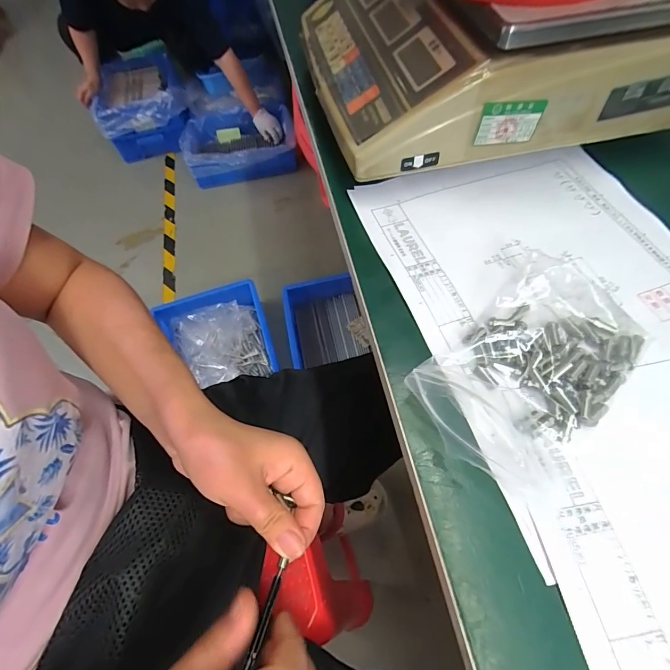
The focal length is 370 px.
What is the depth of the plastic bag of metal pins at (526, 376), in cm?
21.7
